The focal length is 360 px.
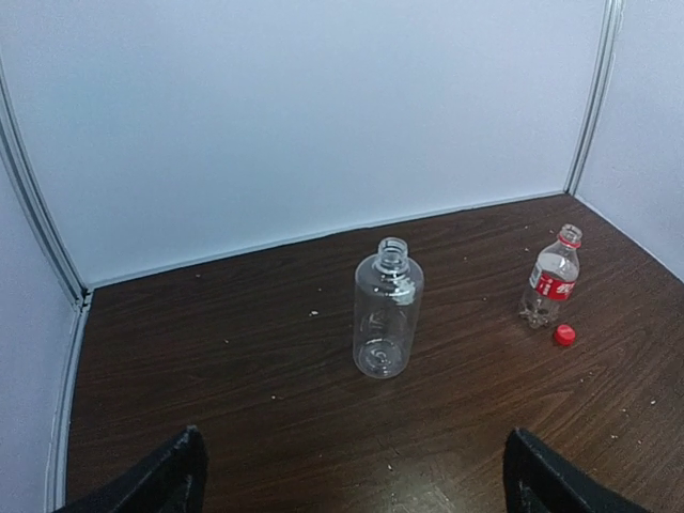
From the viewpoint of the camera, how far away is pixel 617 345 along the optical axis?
1.423 feet

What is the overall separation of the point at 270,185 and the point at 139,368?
35.3 cm

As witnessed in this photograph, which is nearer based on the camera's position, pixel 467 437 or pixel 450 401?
pixel 467 437

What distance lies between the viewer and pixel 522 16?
53.2 cm

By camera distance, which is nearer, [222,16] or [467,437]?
[467,437]

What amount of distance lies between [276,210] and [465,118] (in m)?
0.40

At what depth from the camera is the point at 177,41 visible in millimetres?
394

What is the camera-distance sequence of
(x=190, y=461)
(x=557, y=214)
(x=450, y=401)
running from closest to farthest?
(x=190, y=461), (x=450, y=401), (x=557, y=214)

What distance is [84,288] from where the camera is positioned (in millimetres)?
540

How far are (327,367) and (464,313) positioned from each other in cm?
21.0

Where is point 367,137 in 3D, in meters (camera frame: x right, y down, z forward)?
(0.027, -0.224, 0.589)

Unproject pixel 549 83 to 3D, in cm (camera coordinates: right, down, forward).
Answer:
(44.1, -40.8, 64.4)

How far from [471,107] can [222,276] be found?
55.1 cm

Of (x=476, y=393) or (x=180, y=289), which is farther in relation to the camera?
(x=180, y=289)

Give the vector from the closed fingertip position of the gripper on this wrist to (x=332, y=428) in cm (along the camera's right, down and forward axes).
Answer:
(-2.1, 12.0, 26.8)

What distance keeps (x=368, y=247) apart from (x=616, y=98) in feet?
2.40

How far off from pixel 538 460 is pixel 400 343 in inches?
12.02

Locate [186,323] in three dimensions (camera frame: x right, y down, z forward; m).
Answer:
(-0.236, 0.079, 0.473)

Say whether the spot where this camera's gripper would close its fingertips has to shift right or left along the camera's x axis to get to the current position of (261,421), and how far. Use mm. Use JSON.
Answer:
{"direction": "left", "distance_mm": 101}

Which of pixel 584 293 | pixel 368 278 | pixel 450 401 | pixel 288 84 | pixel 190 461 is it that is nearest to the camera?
pixel 190 461

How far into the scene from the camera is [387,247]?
330mm

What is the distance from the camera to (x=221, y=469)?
315 mm

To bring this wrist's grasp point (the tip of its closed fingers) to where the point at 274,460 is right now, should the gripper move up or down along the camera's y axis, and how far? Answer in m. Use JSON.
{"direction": "down", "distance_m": 0.146}

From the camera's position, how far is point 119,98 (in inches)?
15.99

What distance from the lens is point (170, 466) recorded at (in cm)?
7.2

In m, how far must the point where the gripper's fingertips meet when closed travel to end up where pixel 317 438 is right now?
0.29

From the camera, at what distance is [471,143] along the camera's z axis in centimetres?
67.2
